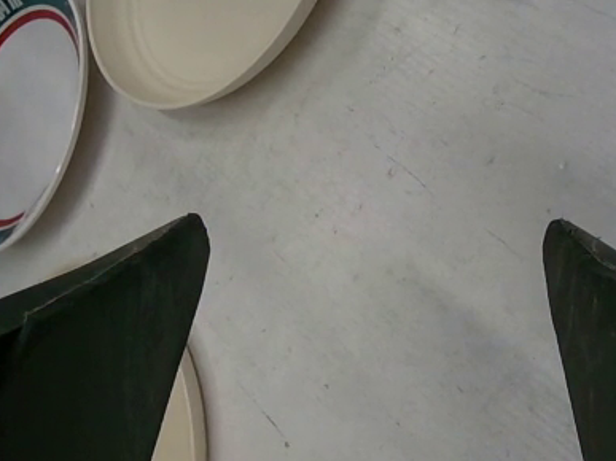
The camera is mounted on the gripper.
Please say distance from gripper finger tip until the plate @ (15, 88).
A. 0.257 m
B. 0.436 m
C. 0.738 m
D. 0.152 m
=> B. 0.436 m
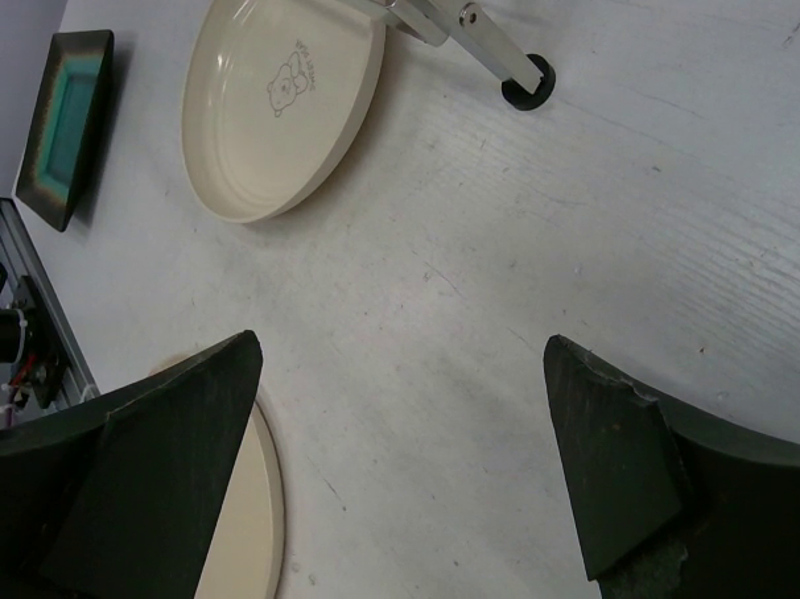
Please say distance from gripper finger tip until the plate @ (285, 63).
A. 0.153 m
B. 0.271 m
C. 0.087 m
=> B. 0.271 m
